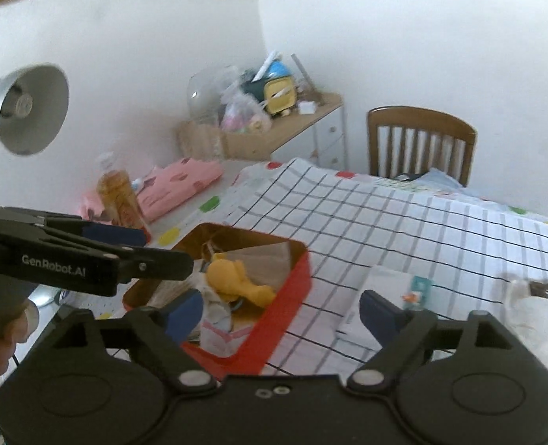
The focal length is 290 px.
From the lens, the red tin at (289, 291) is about 0.322 meters away.
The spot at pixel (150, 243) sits 0.529 meters from the camera.
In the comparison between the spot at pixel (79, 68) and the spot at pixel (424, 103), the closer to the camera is the spot at pixel (79, 68).
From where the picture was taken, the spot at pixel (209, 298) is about 0.345 meters away.
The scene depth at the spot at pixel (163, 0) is 0.704 meters.
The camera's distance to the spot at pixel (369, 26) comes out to 0.921 meters.
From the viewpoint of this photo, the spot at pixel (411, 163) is 1.093 meters away.
